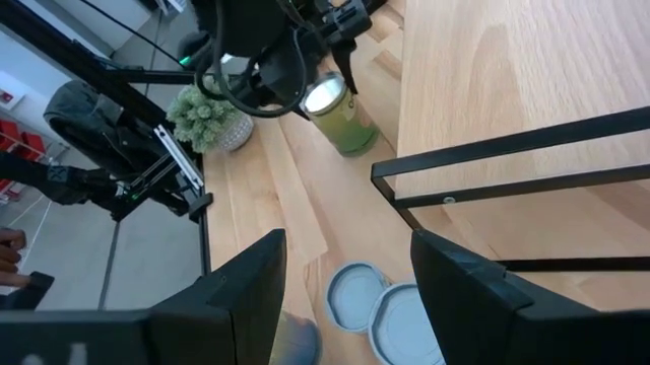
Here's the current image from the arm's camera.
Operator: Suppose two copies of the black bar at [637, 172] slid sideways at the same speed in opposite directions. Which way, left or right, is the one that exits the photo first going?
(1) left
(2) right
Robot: 2
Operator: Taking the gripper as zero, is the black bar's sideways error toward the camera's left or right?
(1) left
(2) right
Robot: 2
